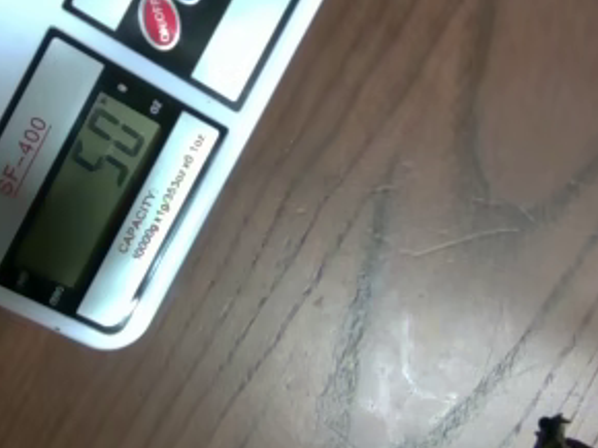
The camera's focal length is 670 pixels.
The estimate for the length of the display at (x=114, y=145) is 52 millimeters.
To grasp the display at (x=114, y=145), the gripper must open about 20 millimeters.
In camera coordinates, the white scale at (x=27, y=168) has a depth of 180 millimeters.
